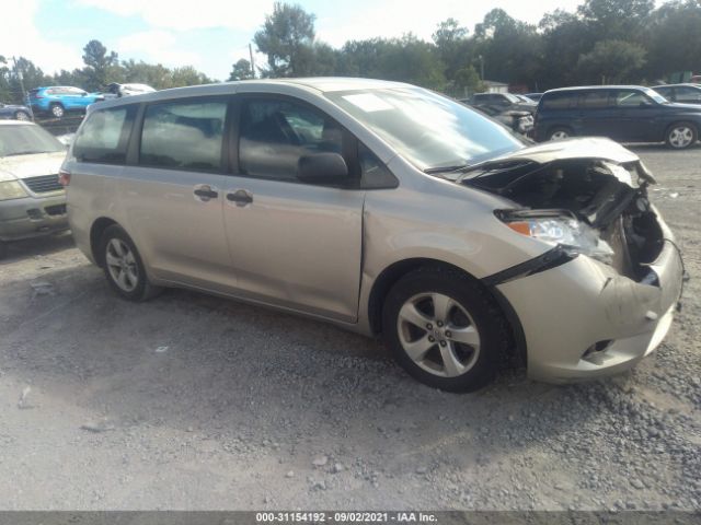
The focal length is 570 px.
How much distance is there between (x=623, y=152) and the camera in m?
3.40

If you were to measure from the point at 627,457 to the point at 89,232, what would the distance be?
4.55 meters

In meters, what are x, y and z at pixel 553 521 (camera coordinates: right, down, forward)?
(0.80, 1.02, 2.23)

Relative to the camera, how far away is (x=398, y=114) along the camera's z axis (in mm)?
3650

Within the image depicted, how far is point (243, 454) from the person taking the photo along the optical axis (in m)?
2.79

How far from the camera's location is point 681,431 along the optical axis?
2678 millimetres

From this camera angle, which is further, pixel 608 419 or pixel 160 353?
pixel 160 353

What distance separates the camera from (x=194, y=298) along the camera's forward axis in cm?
505

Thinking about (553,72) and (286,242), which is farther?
(553,72)

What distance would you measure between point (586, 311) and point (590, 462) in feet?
2.23

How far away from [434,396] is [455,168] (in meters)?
1.30

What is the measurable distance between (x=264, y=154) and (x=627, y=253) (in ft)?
7.66

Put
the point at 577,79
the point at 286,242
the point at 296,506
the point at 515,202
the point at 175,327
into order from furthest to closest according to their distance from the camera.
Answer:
the point at 577,79, the point at 175,327, the point at 286,242, the point at 515,202, the point at 296,506

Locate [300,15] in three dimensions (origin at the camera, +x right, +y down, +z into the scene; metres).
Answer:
(-5.62, -27.84, 63.94)

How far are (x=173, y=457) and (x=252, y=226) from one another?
1.53 meters

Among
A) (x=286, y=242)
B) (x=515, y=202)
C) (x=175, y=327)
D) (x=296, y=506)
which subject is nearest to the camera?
(x=296, y=506)

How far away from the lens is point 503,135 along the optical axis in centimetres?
412

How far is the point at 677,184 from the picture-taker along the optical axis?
28.3ft

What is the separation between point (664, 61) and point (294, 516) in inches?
2577

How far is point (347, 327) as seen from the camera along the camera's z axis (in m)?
3.52

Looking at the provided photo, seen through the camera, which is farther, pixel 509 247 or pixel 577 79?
pixel 577 79

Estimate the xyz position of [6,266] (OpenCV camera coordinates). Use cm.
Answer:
(-409, 5, 674)

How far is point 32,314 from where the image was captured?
503 centimetres
